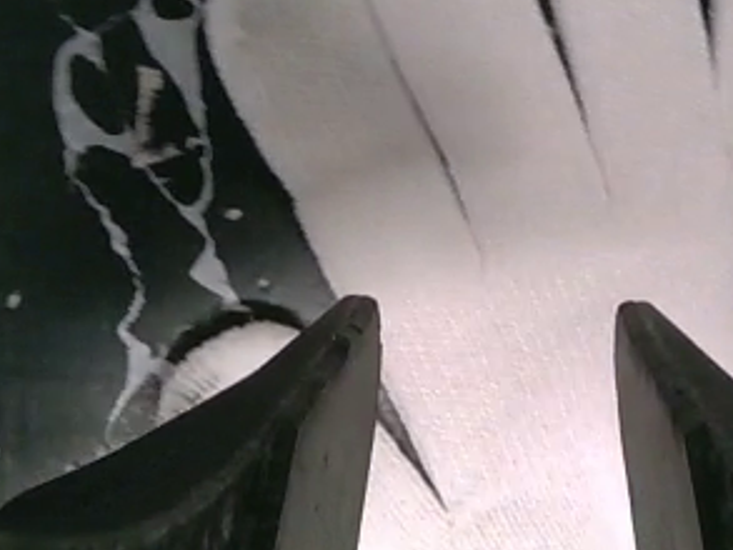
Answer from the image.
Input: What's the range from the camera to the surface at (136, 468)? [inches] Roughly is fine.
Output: 3
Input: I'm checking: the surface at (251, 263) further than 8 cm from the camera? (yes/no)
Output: Yes
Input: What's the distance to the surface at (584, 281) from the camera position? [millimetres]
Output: 193
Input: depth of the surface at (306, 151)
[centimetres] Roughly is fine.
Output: 17
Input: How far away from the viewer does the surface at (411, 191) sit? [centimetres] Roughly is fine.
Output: 18
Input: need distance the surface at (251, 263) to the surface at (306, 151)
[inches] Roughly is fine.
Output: 1
